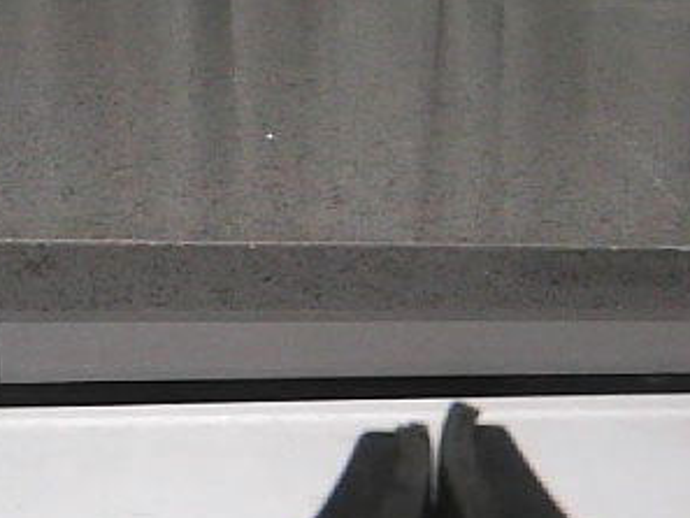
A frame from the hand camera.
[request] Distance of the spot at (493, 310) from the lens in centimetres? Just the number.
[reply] 59.9
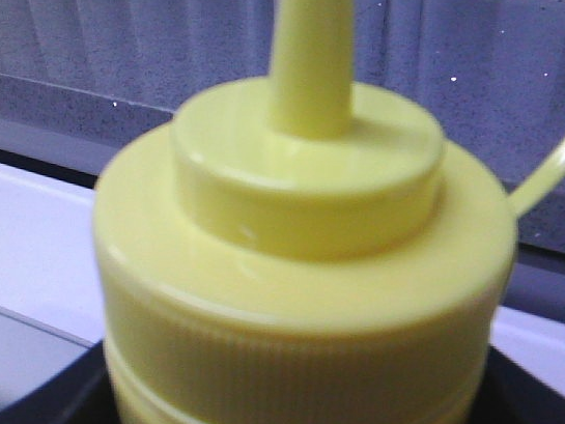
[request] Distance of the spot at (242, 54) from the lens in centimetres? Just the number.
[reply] 47.9
